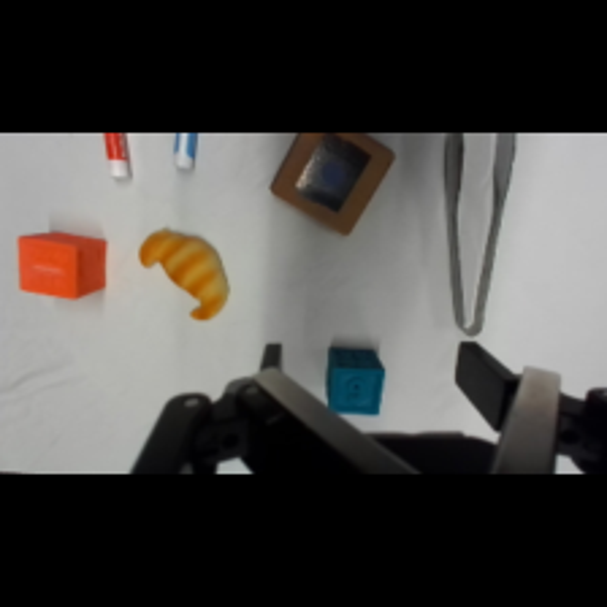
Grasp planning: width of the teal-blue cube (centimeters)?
That'd be about 5.9 centimetres.
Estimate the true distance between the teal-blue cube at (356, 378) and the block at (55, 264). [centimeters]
I get 32.1 centimetres.
